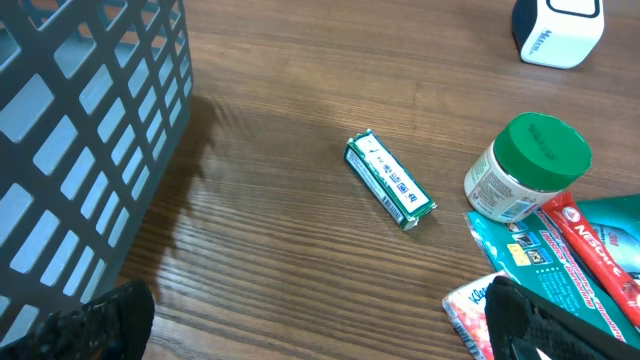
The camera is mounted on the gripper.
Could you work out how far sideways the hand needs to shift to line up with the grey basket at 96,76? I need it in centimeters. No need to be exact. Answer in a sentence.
I need to move sideways to line up with the grey basket at 96,76, and the move is 11 cm to the left.

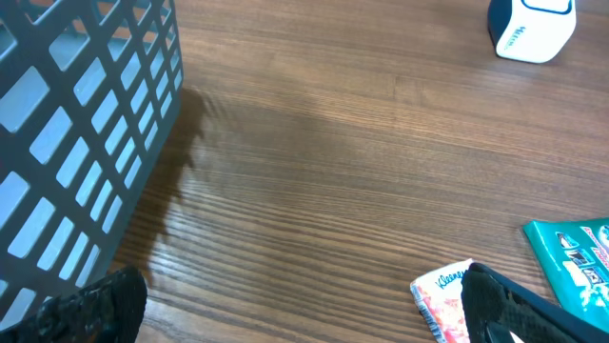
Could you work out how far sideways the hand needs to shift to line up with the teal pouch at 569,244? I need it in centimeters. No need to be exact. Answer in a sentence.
I need to move sideways to line up with the teal pouch at 569,244, and the move is 24 cm to the right.

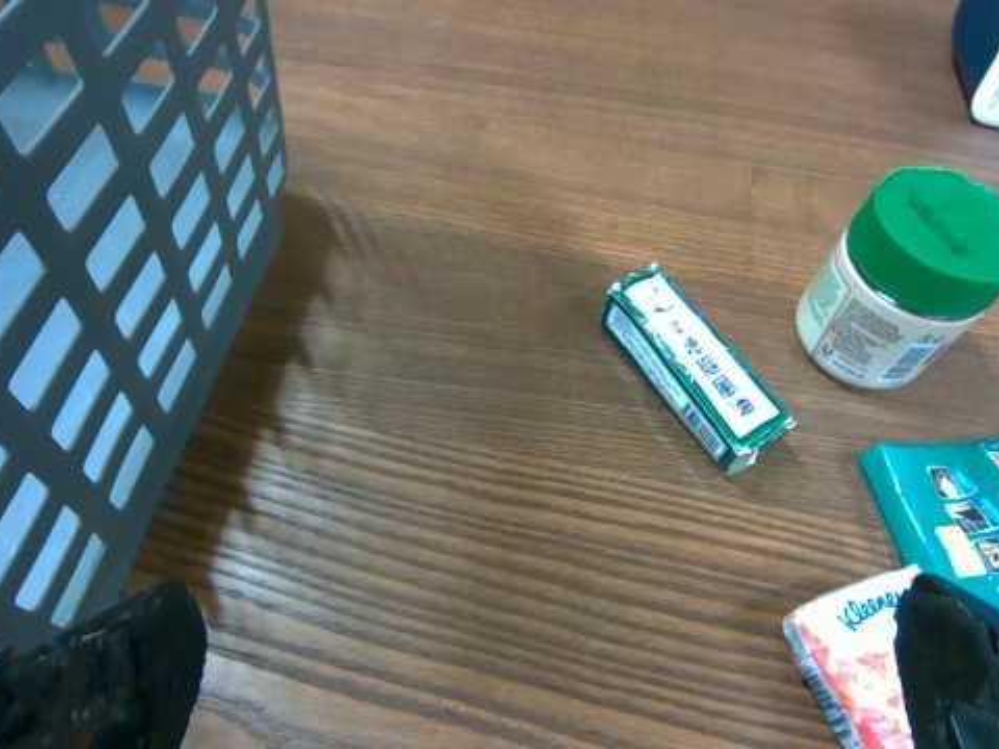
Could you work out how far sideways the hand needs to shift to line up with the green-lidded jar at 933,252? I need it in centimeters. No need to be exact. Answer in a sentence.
I need to move sideways to line up with the green-lidded jar at 933,252, and the move is 15 cm to the right.

